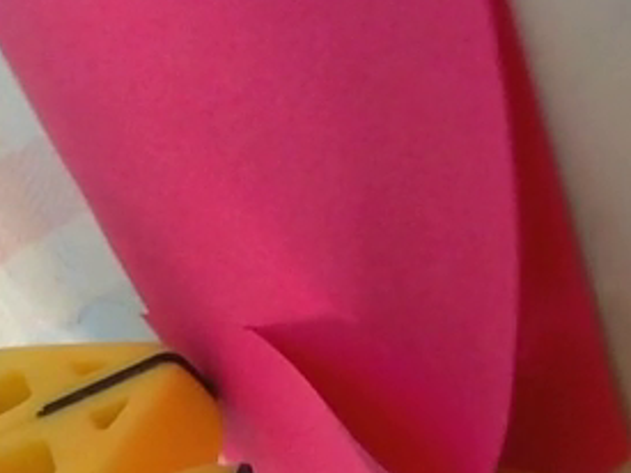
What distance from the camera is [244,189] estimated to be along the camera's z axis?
104mm

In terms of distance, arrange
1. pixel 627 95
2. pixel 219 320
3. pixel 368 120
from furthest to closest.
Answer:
pixel 219 320
pixel 368 120
pixel 627 95

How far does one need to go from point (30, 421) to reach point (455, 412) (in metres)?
0.072

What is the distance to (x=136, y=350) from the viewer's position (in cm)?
14.8

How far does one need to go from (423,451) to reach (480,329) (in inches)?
0.98

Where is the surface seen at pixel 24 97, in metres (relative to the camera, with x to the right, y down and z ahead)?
(-0.048, -0.023, 0.149)

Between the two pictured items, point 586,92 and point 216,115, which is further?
point 216,115

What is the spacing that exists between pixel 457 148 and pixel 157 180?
5.9 cm

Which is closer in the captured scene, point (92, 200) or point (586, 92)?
point (586, 92)

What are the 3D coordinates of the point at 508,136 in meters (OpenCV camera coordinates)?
(0.015, -0.008, 0.067)

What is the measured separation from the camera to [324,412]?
116mm

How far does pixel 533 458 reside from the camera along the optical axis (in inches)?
3.44

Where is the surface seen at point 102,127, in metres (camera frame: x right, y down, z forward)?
(-0.030, -0.015, 0.126)

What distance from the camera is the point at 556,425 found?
0.083 metres

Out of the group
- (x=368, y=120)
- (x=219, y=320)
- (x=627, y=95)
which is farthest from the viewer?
(x=219, y=320)

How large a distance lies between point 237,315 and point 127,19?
0.139 feet

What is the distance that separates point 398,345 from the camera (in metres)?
0.095

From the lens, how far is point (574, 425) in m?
0.081

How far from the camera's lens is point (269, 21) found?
8.3 centimetres

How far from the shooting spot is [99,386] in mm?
141

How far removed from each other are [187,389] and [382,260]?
0.061m

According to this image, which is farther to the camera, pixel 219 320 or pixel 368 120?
pixel 219 320

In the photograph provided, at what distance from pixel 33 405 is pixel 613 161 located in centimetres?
10.5
